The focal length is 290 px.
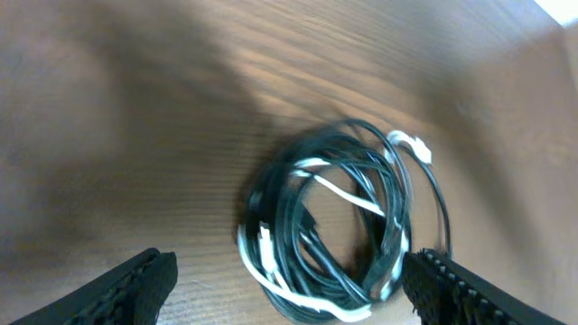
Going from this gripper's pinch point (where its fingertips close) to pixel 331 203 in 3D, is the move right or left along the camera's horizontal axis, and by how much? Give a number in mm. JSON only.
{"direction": "right", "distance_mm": 30}

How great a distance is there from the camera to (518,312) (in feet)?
0.200

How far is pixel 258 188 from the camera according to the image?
0.178 metres

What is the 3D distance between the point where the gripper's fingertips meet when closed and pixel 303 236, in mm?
85

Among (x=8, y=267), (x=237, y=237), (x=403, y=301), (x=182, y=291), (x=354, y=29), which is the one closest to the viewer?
(x=8, y=267)

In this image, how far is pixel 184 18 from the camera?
0.175 metres

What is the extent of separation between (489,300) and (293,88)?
0.174m

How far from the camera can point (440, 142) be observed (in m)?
0.305

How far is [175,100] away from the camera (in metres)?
0.163

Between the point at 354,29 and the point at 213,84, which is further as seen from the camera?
the point at 354,29

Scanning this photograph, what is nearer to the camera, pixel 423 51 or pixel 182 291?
pixel 182 291

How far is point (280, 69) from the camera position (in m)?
0.207

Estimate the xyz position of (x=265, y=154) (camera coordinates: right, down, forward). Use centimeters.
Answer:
(-1.6, -0.5, 18.9)

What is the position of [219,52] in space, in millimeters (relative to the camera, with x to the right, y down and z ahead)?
(-45, -69, 183)

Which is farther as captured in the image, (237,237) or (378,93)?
(378,93)

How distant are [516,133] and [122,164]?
1.626 ft

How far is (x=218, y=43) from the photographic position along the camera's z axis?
184mm

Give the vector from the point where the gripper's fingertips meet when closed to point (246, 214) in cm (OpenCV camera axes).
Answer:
(-2.6, -0.4, 7.7)

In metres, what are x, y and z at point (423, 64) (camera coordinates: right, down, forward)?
(0.141, -0.106, 0.313)

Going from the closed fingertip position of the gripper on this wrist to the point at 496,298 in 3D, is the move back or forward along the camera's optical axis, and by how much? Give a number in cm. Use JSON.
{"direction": "back", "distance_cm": 2.9}

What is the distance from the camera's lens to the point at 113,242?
13.7cm

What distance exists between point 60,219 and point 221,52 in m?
0.125

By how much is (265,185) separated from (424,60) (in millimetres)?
247

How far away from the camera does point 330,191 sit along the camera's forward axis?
0.213 meters

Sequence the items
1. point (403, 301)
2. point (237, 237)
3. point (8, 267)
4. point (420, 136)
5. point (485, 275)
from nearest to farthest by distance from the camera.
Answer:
point (8, 267), point (237, 237), point (403, 301), point (420, 136), point (485, 275)

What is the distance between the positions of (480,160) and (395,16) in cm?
19.5

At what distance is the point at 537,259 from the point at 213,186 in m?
0.450
